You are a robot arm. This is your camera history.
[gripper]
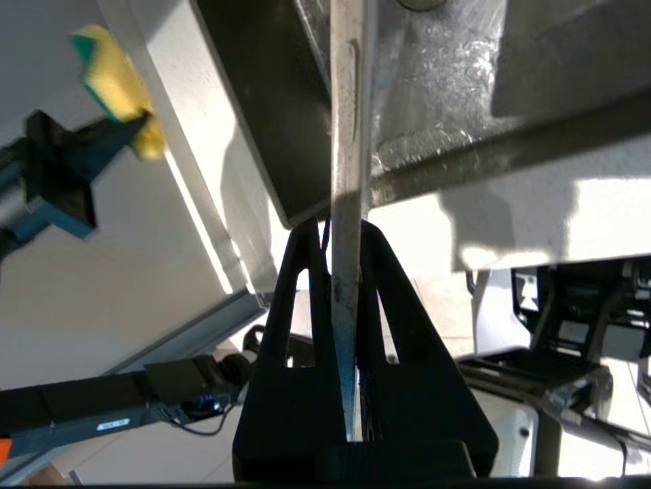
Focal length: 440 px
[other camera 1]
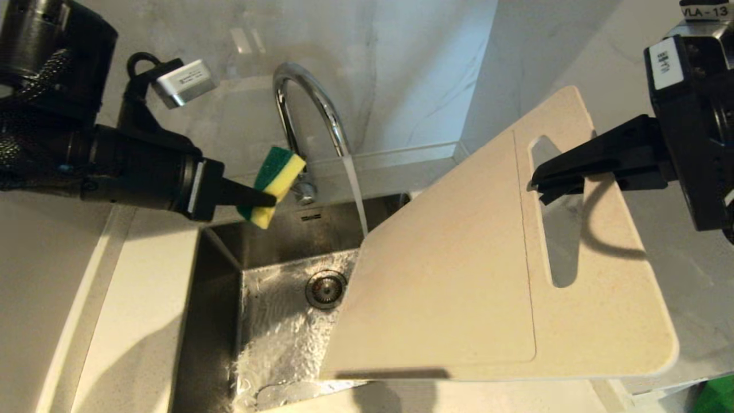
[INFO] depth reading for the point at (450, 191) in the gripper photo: 476mm
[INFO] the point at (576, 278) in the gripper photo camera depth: 1139mm
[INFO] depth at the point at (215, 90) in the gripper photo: 710mm
